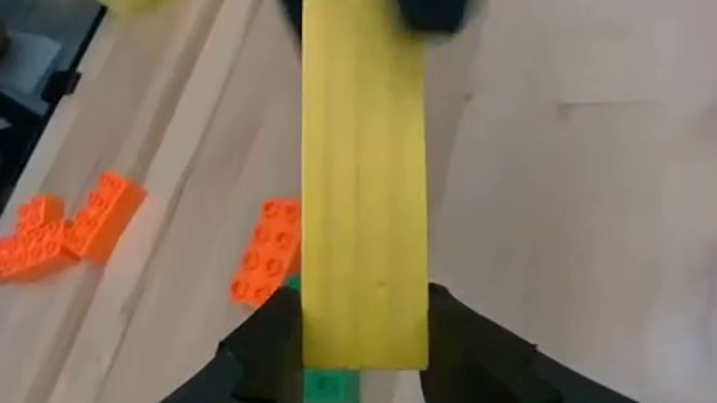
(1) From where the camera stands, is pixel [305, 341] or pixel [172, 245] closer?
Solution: Pixel [305, 341].
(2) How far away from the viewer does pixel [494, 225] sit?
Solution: About 0.245 m.
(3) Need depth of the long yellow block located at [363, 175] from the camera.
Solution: About 0.094 m.
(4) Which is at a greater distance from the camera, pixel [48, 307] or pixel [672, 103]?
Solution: Pixel [48, 307].
